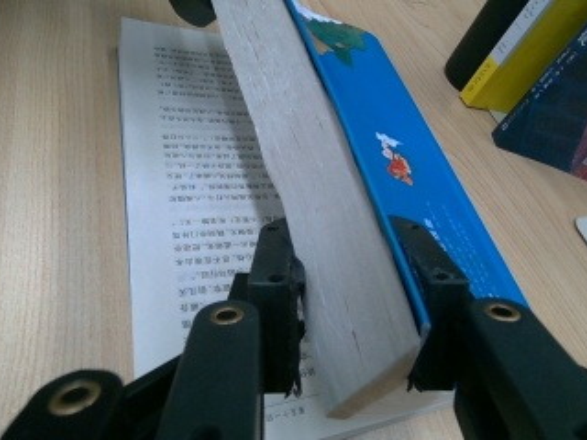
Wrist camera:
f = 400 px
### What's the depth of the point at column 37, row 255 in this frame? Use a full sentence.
The camera sees the point at column 37, row 255 at a depth of 6.5 inches.

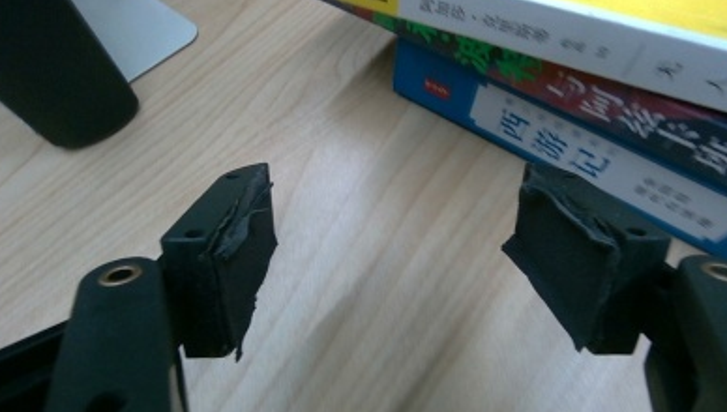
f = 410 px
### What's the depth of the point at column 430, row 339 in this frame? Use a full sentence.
The camera sees the point at column 430, row 339 at a depth of 4.7 inches.

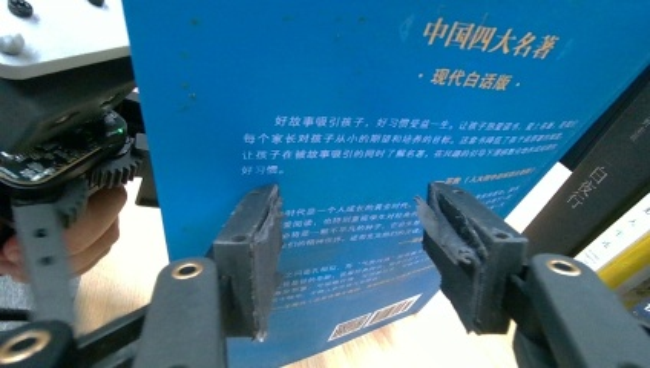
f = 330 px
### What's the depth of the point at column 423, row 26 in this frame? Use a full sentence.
The camera sees the point at column 423, row 26 at a depth of 3.5 inches.

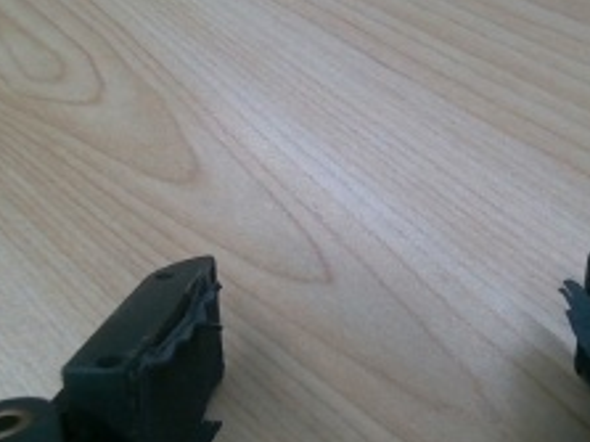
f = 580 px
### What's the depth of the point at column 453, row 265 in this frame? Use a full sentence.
The camera sees the point at column 453, row 265 at a depth of 4.5 inches.

